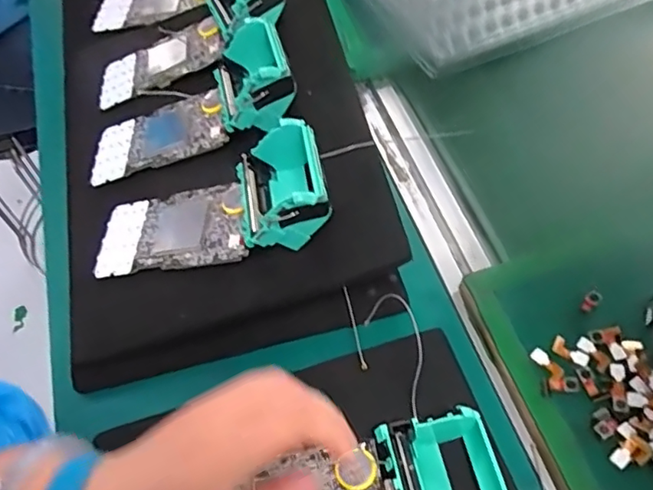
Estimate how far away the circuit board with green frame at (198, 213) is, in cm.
39.6
